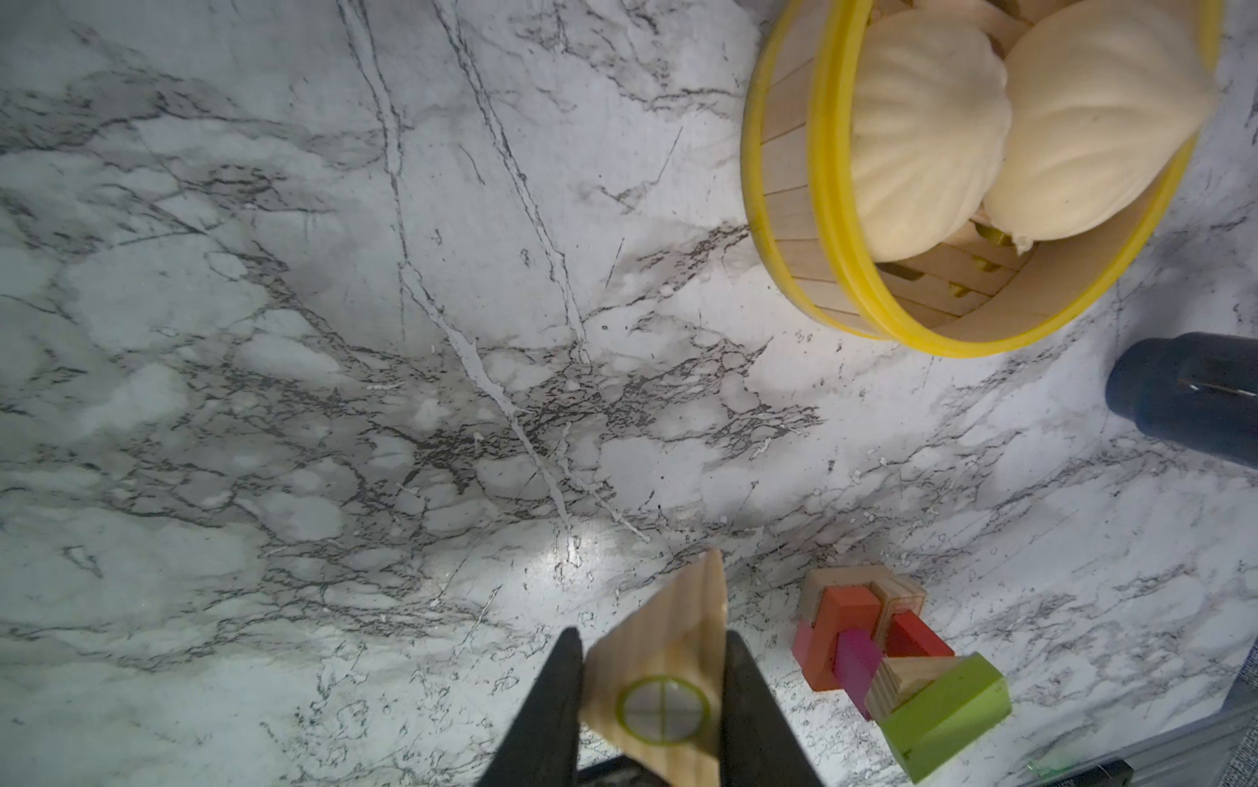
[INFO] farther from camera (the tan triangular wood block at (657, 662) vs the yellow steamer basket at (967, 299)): the yellow steamer basket
